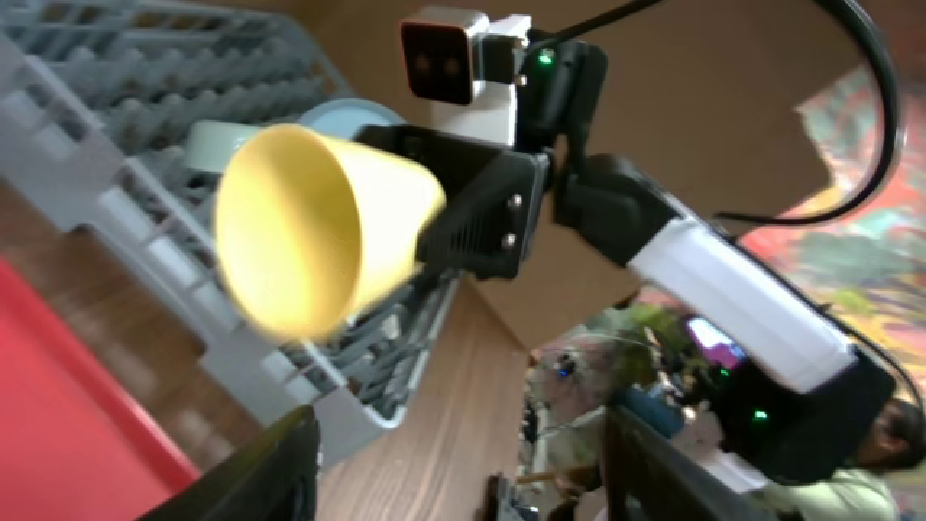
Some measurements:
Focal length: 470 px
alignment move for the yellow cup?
Before approaching the yellow cup, the arm must first move 53 mm left and 11 mm up.

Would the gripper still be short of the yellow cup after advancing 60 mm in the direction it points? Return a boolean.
True

